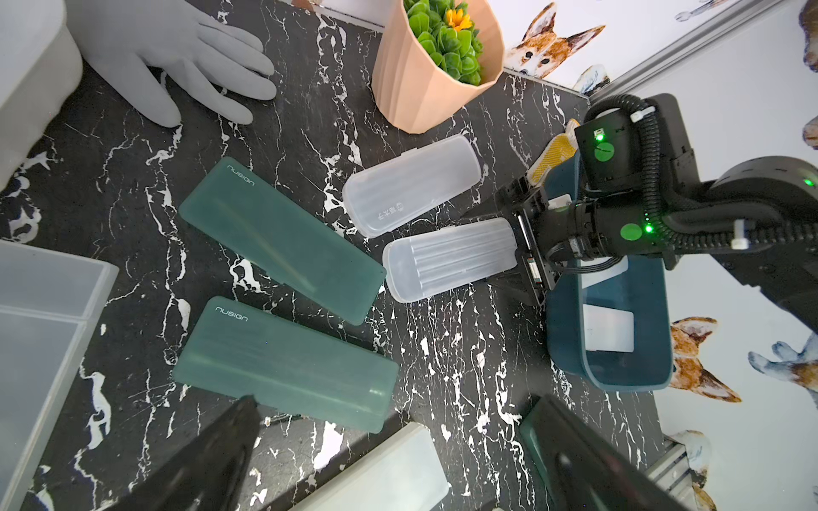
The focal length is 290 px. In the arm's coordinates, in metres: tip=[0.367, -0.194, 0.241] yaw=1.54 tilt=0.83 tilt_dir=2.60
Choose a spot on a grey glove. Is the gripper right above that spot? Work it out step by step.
Grey glove: pixel (129, 34)
Where the gripper would land: (299, 352)
Gap right in the image: about -0.163 m
Gap up in the image: about 0.257 m
Image right, in the arm's axes = (cos(yaw), sin(yaw)) = (cos(1.54), sin(1.54)) = (0.031, 1.000)
Image up, in the arm's axes = (-sin(yaw), cos(yaw)) = (-1.000, 0.031)
Move = gap right * image right + gap up * image up = -0.163 * (0.031, 1.000) + 0.257 * (-1.000, 0.031) = (-0.262, -0.155) m
New position = tip + move = (0.367, -0.194) + (-0.262, -0.155) = (0.105, -0.349) m
Distance to move = sqrt((-0.262)^2 + (-0.155)^2) = 0.304 m
Lined up (within 0.02 m)? 0.304 >= 0.02, so no
